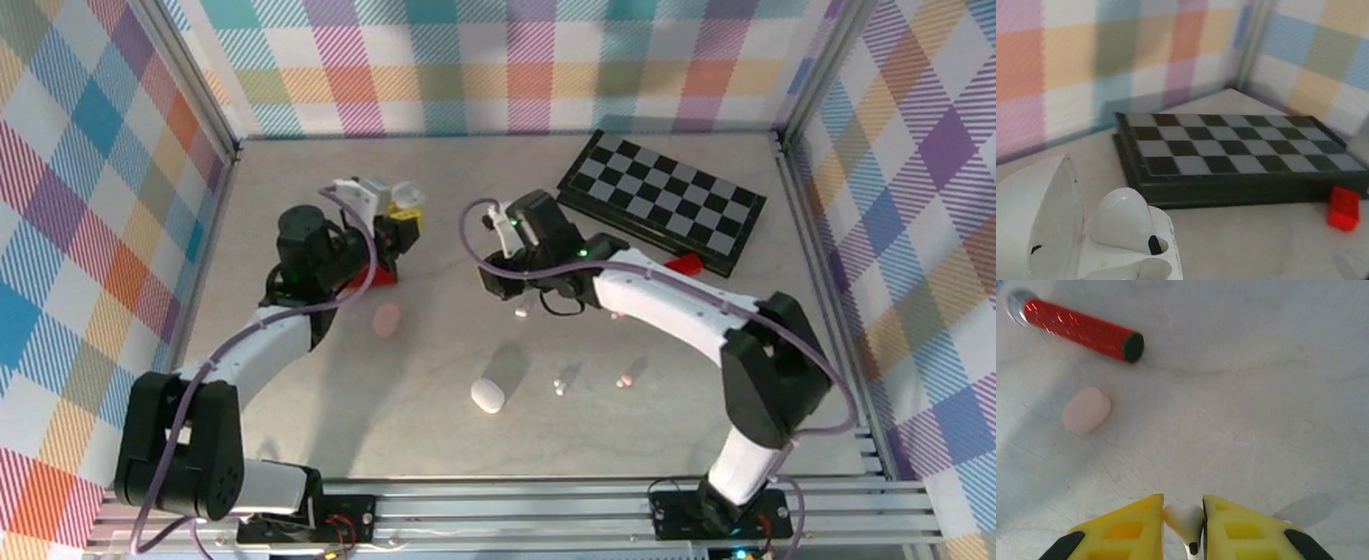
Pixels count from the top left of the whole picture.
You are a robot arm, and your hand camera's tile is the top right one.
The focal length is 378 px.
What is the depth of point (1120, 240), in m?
0.08
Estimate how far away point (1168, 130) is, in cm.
55.6
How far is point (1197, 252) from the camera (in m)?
0.42
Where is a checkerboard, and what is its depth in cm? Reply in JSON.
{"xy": [1238, 157], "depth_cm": 51.6}
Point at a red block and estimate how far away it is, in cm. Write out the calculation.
Pixel: (1343, 208)
Opposite edges: (1329, 206), (1359, 212)
Span in the image = sqrt((1359 - 1329)^2 + (212 - 206)^2) = 31 px
True span: about 3.8 cm
Depth = focal length * true span / span in the image = 378 * 3.8 / 31 = 46.3 cm
